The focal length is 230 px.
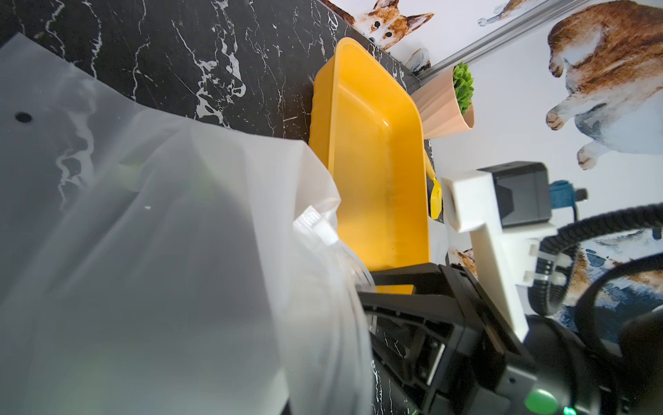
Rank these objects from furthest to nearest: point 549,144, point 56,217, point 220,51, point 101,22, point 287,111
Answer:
point 549,144 > point 287,111 > point 220,51 > point 101,22 > point 56,217

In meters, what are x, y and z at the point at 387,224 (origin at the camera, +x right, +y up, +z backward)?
(0.119, -0.040, -0.433)

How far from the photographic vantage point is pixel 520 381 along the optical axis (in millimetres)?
100

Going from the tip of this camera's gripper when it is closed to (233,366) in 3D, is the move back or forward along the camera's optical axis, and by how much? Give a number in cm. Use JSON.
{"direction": "forward", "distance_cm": 7.3}

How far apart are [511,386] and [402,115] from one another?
439 millimetres

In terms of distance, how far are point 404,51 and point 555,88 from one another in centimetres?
34.3

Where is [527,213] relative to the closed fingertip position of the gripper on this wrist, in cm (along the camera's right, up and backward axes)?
(9.6, 4.5, -1.4)

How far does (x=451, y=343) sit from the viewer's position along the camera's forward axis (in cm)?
11.5

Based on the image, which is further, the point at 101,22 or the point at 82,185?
the point at 101,22

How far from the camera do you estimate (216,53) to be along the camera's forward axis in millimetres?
267

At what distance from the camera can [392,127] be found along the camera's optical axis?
0.481 m

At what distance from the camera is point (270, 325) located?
0.177m

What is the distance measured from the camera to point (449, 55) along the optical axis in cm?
63.9

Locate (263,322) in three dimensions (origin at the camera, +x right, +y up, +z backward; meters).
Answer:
(-0.047, -0.088, -0.181)

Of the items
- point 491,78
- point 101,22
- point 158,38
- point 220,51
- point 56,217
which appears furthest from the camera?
point 491,78

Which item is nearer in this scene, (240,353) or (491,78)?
(240,353)

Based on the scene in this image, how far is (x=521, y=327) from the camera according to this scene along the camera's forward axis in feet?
0.398

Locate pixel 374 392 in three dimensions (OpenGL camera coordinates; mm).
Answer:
(43, -150, -195)

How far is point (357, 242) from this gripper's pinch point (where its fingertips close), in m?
0.286

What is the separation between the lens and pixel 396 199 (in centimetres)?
44.4

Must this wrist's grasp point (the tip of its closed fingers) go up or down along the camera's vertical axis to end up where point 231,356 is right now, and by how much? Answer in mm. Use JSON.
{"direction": "down", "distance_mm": 56}

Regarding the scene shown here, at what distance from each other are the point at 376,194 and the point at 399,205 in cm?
4.9

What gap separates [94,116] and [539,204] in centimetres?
30.5

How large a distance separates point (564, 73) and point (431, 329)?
68.0 centimetres

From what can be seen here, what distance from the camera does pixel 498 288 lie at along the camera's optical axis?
12.7 cm

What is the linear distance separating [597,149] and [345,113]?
528 millimetres

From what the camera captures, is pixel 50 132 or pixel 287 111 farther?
pixel 287 111
